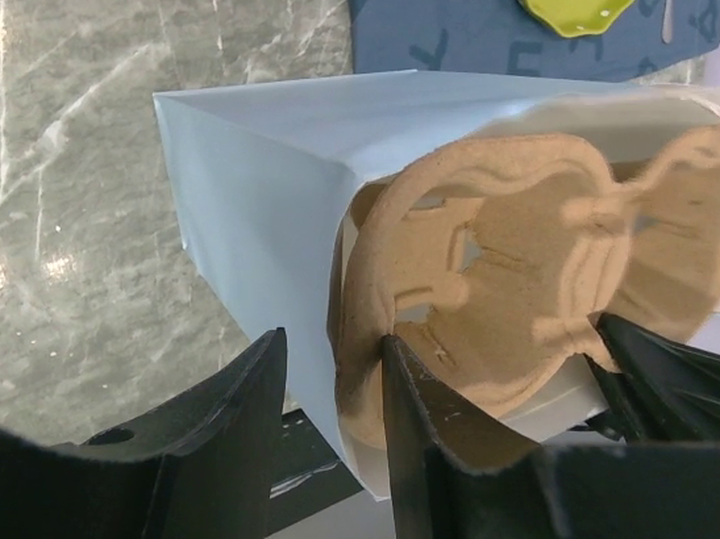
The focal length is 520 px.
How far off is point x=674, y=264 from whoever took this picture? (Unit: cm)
About 24cm
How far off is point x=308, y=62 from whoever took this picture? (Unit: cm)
About 39cm
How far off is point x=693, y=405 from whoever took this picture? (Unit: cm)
About 20cm
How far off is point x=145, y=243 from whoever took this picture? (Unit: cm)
About 36cm
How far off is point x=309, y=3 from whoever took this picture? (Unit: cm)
About 37cm
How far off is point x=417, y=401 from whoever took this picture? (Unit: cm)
About 9cm
